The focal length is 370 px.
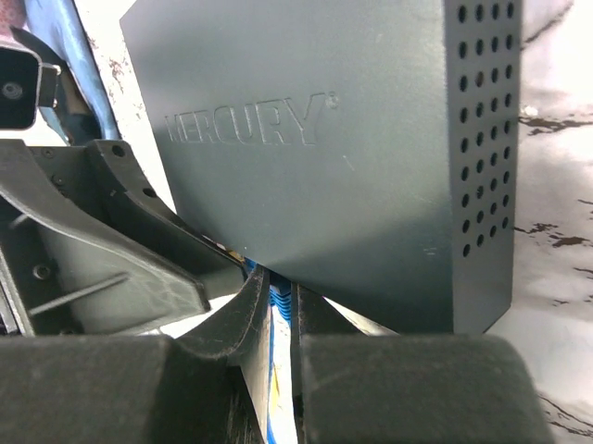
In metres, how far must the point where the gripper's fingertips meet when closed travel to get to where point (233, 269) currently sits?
0.03

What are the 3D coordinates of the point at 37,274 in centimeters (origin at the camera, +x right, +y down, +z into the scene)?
(-11.1, 2.1, 15.3)

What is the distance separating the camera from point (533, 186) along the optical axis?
7.4 cm

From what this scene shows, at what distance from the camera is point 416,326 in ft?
0.26

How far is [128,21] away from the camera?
14.0cm

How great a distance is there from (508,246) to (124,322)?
14.1 cm

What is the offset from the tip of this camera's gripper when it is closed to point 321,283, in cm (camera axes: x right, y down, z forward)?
(1.3, -0.3, -4.6)

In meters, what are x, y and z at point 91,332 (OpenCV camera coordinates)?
(-0.090, 0.047, 0.156)

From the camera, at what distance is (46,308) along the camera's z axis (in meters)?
0.15

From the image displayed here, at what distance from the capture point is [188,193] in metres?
0.16

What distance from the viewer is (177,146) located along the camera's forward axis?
0.15 metres

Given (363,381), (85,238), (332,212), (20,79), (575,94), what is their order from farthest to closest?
(20,79)
(85,238)
(332,212)
(575,94)
(363,381)

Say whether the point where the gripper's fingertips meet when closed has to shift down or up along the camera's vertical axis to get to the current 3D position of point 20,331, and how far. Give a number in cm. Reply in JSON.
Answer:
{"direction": "down", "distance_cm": 2.7}

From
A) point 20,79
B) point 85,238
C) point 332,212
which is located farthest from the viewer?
point 20,79

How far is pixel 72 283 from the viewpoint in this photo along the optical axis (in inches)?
6.11

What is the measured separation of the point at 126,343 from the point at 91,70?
366 mm

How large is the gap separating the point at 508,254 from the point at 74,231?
0.485 ft

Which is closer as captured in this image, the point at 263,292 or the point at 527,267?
the point at 527,267

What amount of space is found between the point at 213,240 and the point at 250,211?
47 millimetres

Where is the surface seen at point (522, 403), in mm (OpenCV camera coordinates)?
(19, 15, 30)

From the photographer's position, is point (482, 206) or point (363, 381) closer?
point (363, 381)

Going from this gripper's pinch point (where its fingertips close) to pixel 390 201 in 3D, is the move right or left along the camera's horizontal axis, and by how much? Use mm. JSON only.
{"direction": "right", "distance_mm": 24}

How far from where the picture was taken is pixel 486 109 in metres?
0.06

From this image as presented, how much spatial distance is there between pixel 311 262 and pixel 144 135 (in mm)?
231

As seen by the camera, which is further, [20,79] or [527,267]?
[20,79]

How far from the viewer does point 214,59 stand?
0.10 meters

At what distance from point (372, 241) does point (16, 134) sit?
0.668 ft
